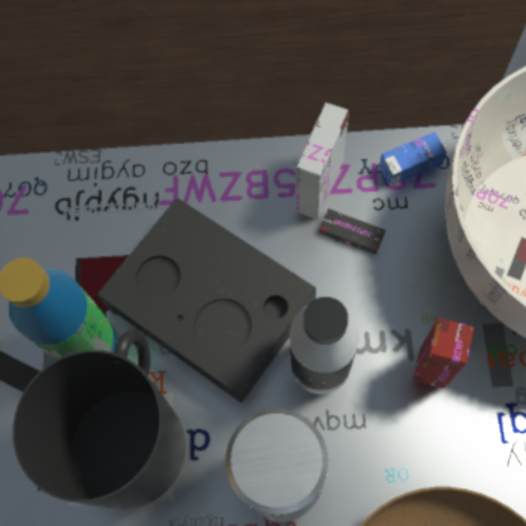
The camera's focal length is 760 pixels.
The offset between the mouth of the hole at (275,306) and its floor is 13 mm.
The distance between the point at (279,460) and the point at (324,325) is 91 mm.
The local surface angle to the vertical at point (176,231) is 90°.
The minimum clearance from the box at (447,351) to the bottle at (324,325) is 50 mm.
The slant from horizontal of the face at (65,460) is 88°.
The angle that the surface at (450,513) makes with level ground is 38°.
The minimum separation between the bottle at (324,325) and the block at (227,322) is 10 mm.
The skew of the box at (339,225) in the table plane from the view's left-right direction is 24°.
